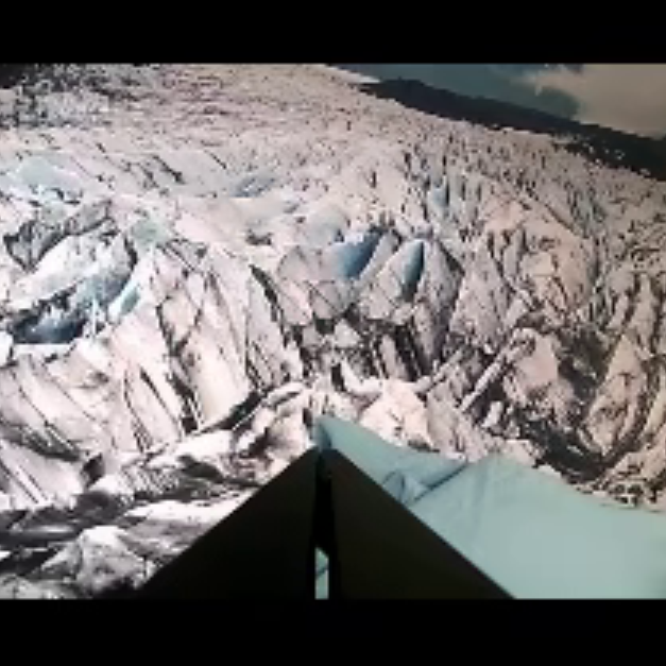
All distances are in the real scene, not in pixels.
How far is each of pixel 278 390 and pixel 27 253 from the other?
0.599ft

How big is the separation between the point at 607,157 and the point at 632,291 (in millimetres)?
133

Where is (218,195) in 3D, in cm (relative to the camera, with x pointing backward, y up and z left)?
(-53.4, 9.6, 8.0)

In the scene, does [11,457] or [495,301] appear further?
[495,301]

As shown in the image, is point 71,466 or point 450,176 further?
point 450,176

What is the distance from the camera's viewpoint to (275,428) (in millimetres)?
508

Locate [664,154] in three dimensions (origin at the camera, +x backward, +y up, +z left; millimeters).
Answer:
(-765, 175, -325)

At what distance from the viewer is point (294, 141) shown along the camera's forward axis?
0.575 m

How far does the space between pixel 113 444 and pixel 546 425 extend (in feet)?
1.110

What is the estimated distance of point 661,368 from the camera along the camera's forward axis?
68.2 cm

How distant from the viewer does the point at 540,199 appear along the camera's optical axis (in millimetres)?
677

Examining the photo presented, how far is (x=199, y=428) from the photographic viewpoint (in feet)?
1.593

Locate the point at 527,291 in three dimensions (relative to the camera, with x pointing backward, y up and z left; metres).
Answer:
(-0.643, 0.035, -0.162)

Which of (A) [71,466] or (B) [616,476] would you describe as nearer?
(A) [71,466]

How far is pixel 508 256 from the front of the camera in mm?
644

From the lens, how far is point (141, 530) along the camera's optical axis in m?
0.453

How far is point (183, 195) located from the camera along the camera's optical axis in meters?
0.522

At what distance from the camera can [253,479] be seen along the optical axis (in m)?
0.493

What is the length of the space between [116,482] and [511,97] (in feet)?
1.570

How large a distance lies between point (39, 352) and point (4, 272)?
53 millimetres

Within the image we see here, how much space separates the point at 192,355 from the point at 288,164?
0.167 metres
